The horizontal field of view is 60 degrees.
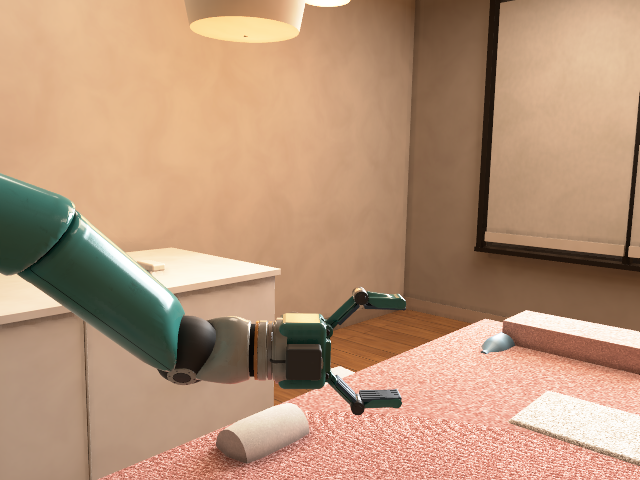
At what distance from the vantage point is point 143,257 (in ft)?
9.73

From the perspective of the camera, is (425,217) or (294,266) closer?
(294,266)

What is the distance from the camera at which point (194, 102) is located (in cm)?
351.0

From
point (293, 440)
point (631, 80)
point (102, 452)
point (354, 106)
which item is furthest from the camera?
point (354, 106)

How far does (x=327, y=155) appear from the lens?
4491 millimetres

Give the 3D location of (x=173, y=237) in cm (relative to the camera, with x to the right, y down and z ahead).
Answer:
(-91.9, -1.6, 349.7)

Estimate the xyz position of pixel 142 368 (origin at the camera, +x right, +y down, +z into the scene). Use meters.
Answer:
(-0.709, 0.513, 2.228)

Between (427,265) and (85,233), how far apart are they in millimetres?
5012

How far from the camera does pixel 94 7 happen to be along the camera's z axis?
298.4cm

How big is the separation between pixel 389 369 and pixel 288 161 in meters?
2.75

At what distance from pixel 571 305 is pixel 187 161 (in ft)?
10.40

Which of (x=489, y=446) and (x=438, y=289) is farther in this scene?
(x=438, y=289)

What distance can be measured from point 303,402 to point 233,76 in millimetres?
2813

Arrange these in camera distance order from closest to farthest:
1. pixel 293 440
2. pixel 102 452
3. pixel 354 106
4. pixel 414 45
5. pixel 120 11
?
pixel 293 440, pixel 102 452, pixel 120 11, pixel 354 106, pixel 414 45

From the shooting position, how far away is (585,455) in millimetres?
1161

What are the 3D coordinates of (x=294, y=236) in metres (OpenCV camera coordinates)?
(-0.197, -0.027, 4.304)

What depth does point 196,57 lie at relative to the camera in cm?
348.7

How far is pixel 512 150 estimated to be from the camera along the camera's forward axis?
4.54 metres

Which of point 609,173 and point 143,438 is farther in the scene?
point 609,173

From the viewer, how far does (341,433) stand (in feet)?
4.05

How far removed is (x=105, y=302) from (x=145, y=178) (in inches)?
117.08

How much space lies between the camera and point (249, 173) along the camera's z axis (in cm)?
390.4

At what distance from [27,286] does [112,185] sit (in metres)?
1.06
